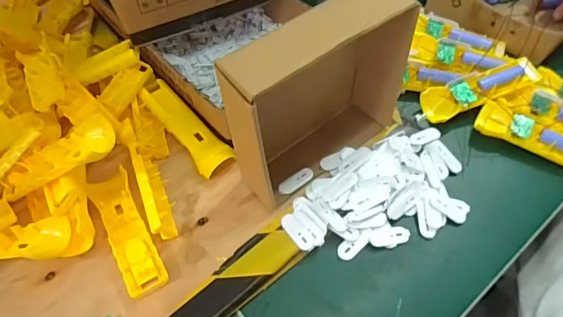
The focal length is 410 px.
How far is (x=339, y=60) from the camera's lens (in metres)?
0.501

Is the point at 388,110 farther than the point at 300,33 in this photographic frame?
Yes

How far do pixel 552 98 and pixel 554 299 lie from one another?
0.920 feet

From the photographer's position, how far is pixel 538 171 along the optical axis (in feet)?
1.756

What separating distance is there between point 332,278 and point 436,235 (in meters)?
0.135

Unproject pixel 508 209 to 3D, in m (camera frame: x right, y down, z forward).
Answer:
(0.276, 0.061, 0.505)

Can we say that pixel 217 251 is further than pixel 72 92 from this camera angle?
No

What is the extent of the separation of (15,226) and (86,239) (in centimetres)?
7.9

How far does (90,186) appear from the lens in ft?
1.707

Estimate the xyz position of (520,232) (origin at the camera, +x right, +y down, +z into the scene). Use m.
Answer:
(0.284, 0.088, 0.492)

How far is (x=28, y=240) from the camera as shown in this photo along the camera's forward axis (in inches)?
18.24

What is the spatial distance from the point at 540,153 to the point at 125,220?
0.530 m

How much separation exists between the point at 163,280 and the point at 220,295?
0.210 ft

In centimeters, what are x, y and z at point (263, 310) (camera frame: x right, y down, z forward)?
(-2.0, 16.6, 45.5)

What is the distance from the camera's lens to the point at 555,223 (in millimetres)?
657

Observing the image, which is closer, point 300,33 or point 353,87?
point 300,33

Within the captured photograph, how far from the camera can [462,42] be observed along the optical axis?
0.623m

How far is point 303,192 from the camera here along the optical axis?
50.7 cm

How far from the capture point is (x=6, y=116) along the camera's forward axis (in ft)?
1.719

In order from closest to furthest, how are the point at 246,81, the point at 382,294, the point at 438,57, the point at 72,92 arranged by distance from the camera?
the point at 246,81 → the point at 382,294 → the point at 72,92 → the point at 438,57

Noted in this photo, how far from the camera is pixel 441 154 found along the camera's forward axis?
0.538m

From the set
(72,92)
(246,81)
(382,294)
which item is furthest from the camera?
(72,92)

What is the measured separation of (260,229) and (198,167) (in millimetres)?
116
